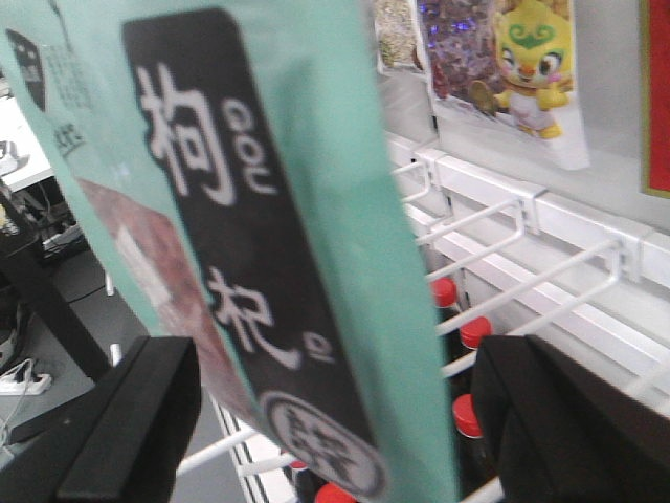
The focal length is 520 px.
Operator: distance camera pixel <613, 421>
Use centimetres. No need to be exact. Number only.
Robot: 8
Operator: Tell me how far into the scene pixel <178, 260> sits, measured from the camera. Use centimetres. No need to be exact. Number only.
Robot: 12
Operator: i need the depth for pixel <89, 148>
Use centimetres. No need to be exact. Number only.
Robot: 13
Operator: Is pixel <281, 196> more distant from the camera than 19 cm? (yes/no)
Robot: No
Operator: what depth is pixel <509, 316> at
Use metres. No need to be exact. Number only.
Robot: 0.57
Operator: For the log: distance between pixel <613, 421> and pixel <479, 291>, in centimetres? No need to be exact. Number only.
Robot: 55
